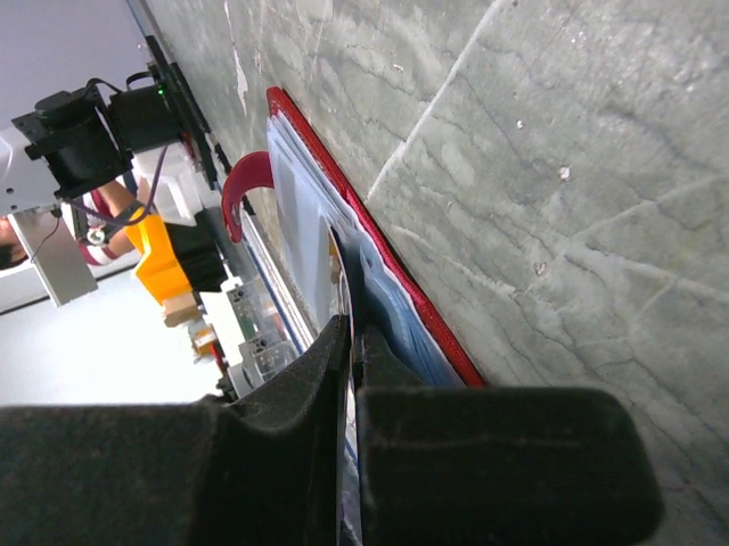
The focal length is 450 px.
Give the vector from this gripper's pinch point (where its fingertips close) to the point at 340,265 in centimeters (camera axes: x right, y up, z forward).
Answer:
(-0.8, 1.8, 0.7)

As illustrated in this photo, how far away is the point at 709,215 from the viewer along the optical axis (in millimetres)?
48

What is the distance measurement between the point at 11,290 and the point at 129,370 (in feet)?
2.866

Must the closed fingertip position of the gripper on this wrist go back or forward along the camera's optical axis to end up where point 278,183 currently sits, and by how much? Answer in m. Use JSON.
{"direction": "forward", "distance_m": 0.037}

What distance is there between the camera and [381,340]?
0.387 feet

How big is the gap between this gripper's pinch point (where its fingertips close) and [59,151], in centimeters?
41.7

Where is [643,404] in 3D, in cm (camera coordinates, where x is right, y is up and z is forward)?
(4.1, -2.0, 6.7)

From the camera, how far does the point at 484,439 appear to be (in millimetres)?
32

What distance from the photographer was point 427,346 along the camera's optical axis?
4.81 inches

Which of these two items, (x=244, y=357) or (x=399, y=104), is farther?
(x=244, y=357)

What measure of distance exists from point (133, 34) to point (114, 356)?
8.621ft

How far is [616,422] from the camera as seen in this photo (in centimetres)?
3.3

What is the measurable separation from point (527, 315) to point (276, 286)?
12.27 inches

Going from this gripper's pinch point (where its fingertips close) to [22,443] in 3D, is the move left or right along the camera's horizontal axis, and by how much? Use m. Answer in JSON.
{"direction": "left", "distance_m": 0.023}

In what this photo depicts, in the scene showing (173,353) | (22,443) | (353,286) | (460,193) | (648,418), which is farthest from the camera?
(173,353)

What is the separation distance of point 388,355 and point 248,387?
1.058 m

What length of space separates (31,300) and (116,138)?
3.075 m

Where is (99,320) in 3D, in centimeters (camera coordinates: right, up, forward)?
(-178.6, -33.0, 290.0)

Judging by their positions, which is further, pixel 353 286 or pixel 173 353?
pixel 173 353

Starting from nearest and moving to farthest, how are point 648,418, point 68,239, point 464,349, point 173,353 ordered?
point 648,418 < point 464,349 < point 68,239 < point 173,353

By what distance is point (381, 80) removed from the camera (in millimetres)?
99

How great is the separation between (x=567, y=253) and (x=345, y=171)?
0.276 feet

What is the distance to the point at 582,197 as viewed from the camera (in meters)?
0.062

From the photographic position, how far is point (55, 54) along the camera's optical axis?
2.146ft

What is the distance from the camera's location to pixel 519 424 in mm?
33

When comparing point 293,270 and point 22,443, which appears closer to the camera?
point 22,443

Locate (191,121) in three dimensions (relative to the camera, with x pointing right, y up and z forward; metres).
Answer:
(-0.179, 0.147, 0.440)
